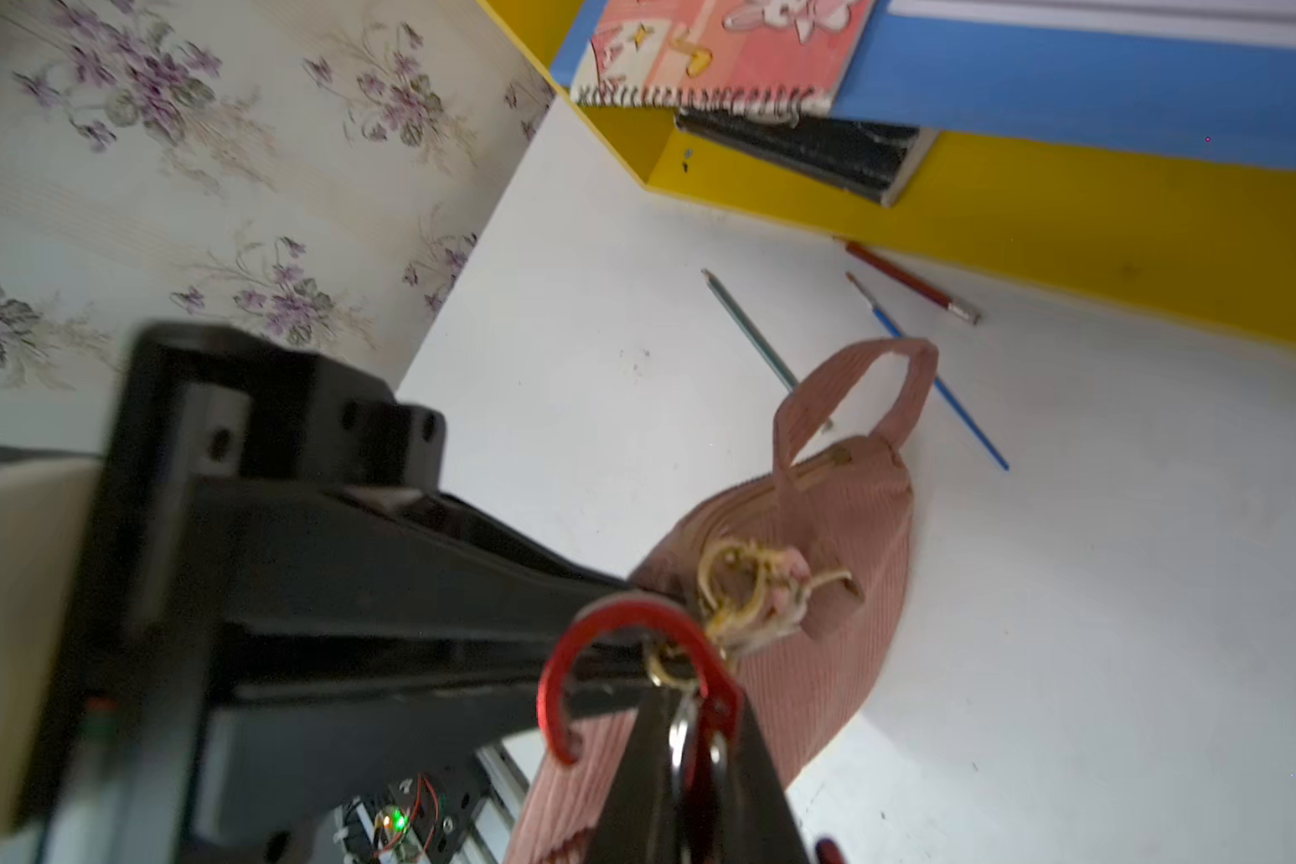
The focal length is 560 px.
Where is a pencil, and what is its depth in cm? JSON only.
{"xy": [859, 251], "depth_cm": 40.1}
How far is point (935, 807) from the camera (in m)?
0.297
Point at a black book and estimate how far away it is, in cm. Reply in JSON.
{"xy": [865, 157], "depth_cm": 39.3}
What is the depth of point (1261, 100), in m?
0.195
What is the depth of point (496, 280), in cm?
60.5
